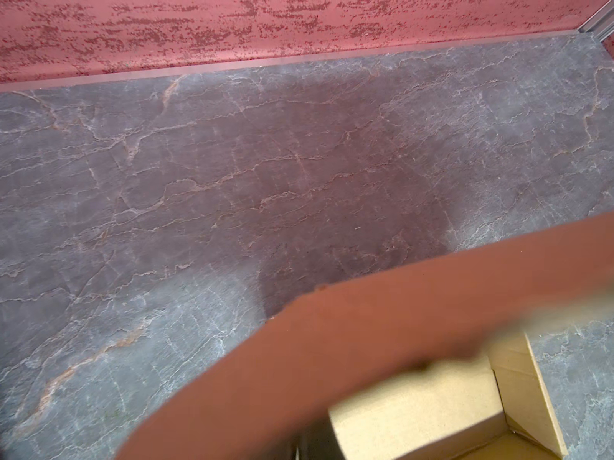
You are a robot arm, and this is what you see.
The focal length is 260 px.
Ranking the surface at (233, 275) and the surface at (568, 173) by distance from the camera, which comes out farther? The surface at (568, 173) is the more distant one.
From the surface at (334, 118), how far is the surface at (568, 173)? They're about 12.4 inches apart.
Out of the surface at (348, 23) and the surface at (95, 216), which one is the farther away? The surface at (348, 23) is deeper.
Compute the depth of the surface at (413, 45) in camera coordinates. That's 14.5 inches.
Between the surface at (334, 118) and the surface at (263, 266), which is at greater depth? The surface at (334, 118), I'd say.
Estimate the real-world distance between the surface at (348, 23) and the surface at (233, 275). roughly 12.8 inches
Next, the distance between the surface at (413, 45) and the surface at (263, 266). roughly 14.0 inches
